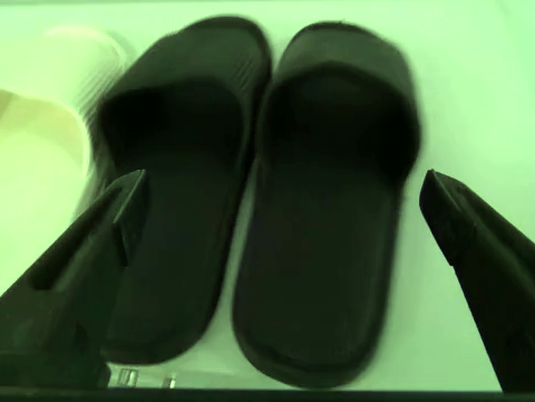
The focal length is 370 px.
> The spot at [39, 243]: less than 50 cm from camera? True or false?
true
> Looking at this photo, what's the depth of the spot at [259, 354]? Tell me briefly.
The z-distance from the camera to the spot at [259, 354] is 21.4 cm.
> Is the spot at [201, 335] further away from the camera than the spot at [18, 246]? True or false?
false
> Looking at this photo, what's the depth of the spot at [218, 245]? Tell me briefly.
The distance between the lens and the spot at [218, 245] is 24.6 cm.
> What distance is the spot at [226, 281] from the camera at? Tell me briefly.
Measured from the camera, the spot at [226, 281] is 24.2 cm away.
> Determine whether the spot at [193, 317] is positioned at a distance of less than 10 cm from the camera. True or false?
false
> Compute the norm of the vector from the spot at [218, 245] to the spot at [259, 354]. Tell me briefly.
A string stretched from the spot at [218, 245] to the spot at [259, 354] would measure 7.5 cm.
